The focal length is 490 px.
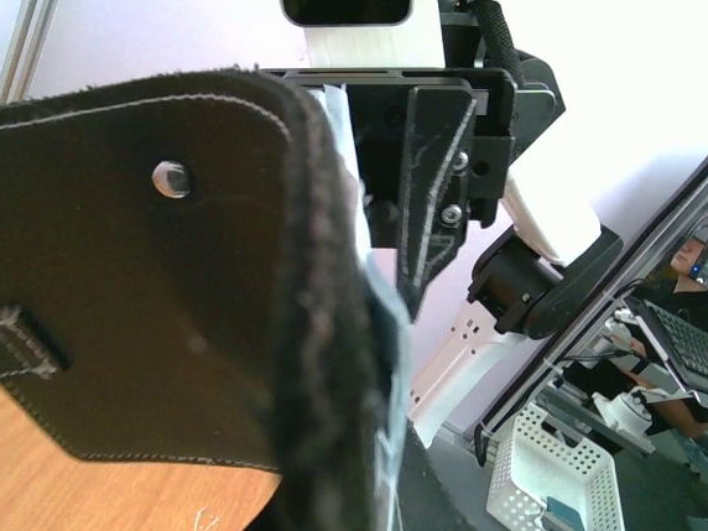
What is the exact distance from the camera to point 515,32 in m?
0.689

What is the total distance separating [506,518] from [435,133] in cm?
78.5

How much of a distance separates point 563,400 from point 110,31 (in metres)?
1.337

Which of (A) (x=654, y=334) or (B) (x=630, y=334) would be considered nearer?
(A) (x=654, y=334)

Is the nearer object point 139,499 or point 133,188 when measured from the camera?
point 133,188

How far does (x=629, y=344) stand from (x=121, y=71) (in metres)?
0.956

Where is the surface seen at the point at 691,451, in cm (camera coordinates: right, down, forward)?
(241.4, 132.9, 341.0)

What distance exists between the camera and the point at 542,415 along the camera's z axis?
0.991 metres

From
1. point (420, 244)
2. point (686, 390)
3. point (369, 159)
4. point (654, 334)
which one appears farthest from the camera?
point (654, 334)

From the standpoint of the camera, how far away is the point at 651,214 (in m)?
0.760

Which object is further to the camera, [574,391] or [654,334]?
[574,391]

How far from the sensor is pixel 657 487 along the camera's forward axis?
2.960 meters

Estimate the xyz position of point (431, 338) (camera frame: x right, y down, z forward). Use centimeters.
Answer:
(14.1, 13.3, 88.2)

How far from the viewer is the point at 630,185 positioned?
0.748 meters

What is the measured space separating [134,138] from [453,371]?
0.490 meters

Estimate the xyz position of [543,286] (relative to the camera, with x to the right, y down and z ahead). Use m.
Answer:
(0.179, 0.020, 0.454)

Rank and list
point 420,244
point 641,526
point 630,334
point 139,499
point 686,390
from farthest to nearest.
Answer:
point 641,526 → point 630,334 → point 686,390 → point 139,499 → point 420,244

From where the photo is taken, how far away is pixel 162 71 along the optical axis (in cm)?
76.5

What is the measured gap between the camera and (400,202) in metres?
0.138

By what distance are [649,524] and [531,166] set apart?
298.1 cm

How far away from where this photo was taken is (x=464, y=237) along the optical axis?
0.195 meters

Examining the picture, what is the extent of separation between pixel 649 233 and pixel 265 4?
692mm

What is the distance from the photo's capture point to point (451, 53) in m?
0.253
